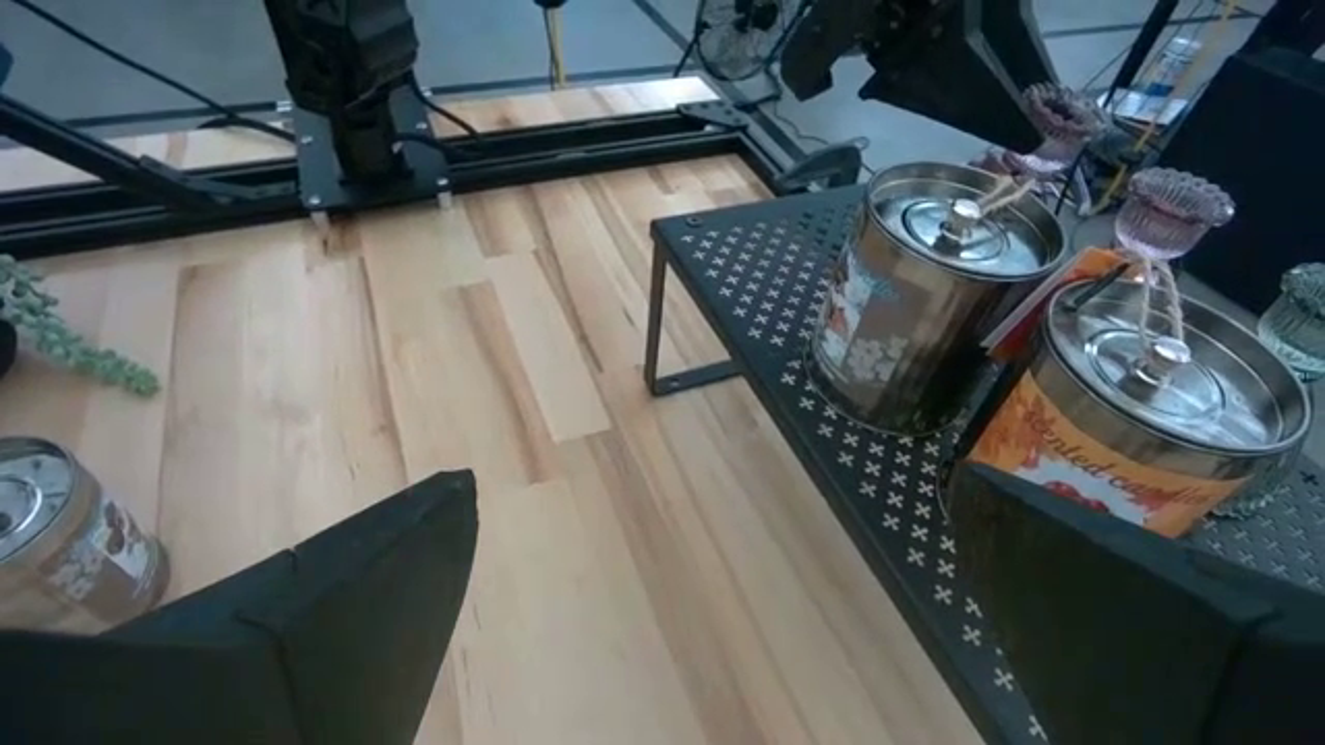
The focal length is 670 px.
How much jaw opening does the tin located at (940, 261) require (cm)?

Approximately 6.2 centimetres

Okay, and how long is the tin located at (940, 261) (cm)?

Approximately 11.2 centimetres

